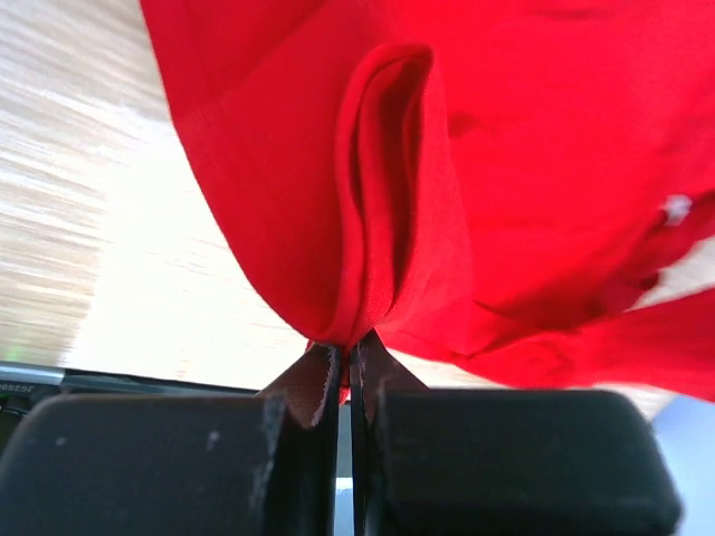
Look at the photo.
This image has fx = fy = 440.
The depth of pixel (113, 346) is 27.8 cm.
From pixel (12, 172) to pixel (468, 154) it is 24.6 cm.
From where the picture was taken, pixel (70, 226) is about 22.7 cm away.
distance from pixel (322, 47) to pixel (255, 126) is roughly 4.8 cm
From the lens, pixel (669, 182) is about 35.4 cm away.
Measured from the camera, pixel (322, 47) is 20.3 cm away.
